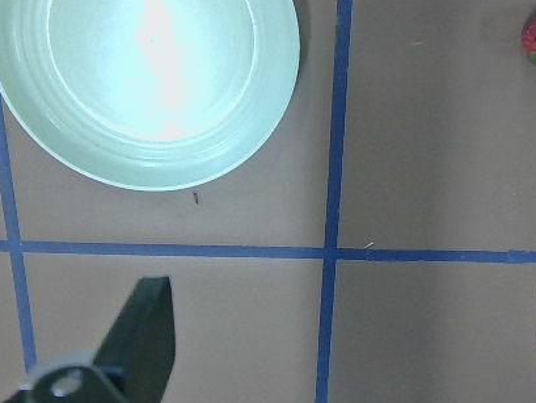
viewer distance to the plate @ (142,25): 40 cm
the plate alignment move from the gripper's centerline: 13 cm to the left, then 6 cm up
